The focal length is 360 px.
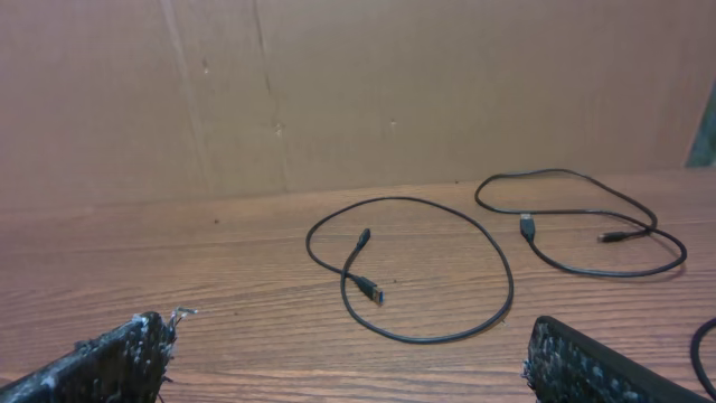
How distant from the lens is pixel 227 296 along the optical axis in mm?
407

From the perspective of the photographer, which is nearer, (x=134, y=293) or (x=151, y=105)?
(x=134, y=293)

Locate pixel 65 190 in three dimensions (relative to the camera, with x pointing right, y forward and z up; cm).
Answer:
(-55.5, 68.9, 1.7)

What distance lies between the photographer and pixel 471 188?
0.595 m

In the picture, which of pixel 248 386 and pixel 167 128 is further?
pixel 167 128

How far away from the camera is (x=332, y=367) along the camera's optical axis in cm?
30.7

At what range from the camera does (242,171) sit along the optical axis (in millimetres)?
647

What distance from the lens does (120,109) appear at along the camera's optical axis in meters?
0.615

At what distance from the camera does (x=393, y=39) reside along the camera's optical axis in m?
0.541

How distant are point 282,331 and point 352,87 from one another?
15.13 inches

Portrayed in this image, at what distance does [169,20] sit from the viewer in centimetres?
55.1

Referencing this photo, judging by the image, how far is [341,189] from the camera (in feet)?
2.110

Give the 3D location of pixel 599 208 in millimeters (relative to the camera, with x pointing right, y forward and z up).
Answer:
(338, 499, -12)

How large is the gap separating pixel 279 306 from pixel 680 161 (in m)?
0.667

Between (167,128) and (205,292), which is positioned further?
(167,128)

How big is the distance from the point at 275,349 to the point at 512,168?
479 millimetres

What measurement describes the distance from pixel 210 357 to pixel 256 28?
460mm

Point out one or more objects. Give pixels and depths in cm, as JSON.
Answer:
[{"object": "brown cardboard wall", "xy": [358, 91], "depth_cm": 57.6}]
